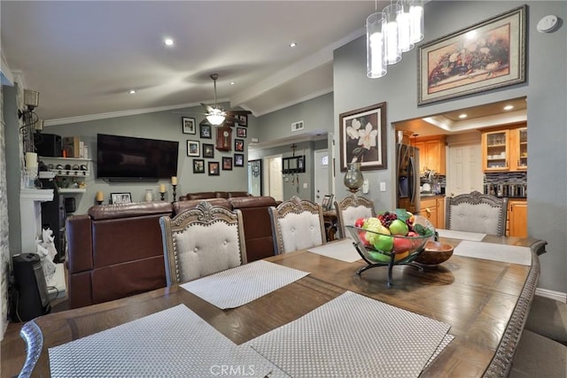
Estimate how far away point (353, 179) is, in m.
3.479
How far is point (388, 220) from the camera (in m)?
1.235
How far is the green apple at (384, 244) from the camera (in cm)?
110.1
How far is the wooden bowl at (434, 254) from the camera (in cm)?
127.4
